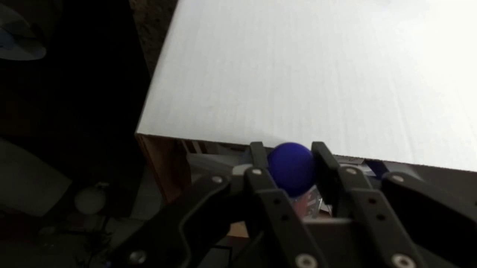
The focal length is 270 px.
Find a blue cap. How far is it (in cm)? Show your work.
Location: (290, 157)
Opposite edges: (280, 144), (306, 191)
Span in pixels = √((306 - 280)² + (191 - 144)²) = 54 px
Actual span ≈ 2.9 cm
Distance = focal length · actual span / span in pixels = 270 · 2.9 / 54 = 14.5 cm
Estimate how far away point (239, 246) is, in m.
3.274
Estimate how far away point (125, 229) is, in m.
3.076
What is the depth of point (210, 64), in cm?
20.6
